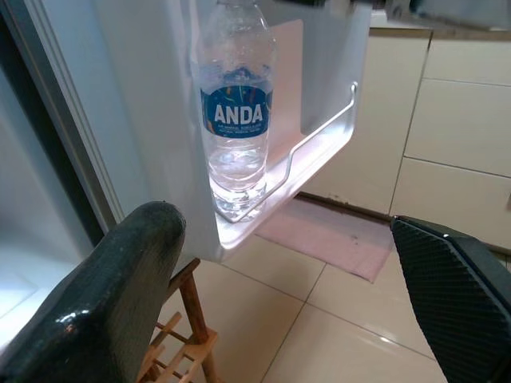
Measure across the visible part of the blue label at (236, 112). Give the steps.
True size ≈ 4.3 cm
Opposite edges: (236, 86), (236, 137)
Size in the image = 137 − 86 = 51 px
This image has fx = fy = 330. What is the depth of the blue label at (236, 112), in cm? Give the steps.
Distance = focal length × true size / size in the image = 330 × 4.3 / 51 = 27.8 cm
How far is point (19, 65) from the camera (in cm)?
21.0
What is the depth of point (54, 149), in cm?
24.9
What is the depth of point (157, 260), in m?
0.079
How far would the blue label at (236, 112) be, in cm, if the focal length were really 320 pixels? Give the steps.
Distance = focal length × true size / size in the image = 320 × 4.3 / 51 = 27.0 cm
